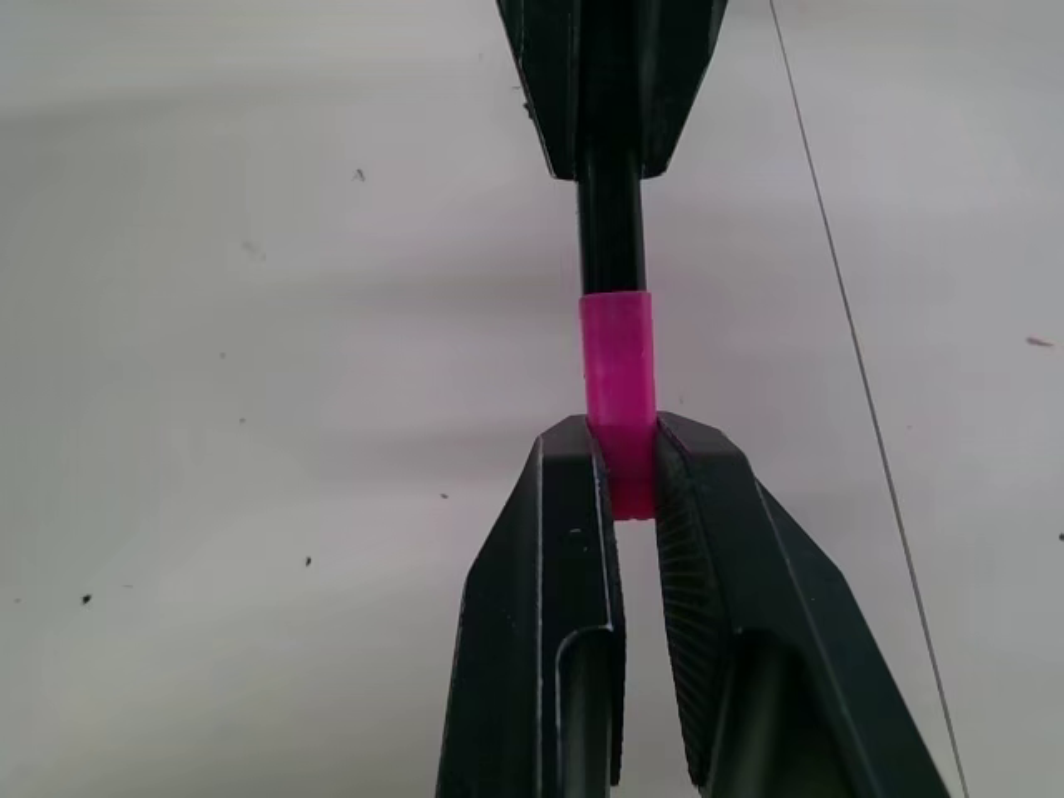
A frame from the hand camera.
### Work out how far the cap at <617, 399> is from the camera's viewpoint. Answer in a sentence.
The depth is 9.3 cm.

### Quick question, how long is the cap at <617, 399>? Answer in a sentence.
It comes to about 3.2 cm.

